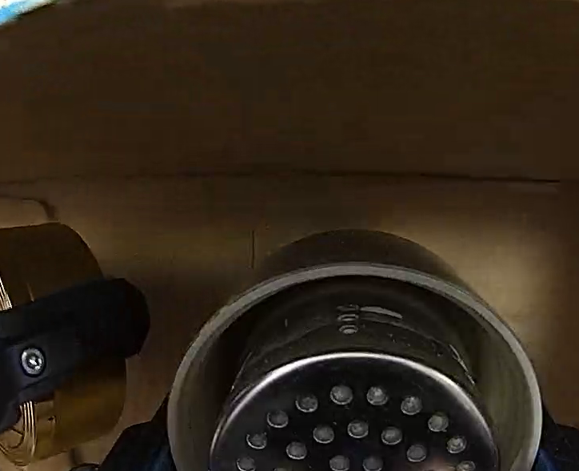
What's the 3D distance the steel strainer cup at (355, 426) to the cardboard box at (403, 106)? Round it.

5 centimetres or so.

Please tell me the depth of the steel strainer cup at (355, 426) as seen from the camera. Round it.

That's 7 centimetres.

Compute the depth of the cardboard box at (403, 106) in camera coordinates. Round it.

Estimated at 7 centimetres.

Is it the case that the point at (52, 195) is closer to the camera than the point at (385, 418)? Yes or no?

No.

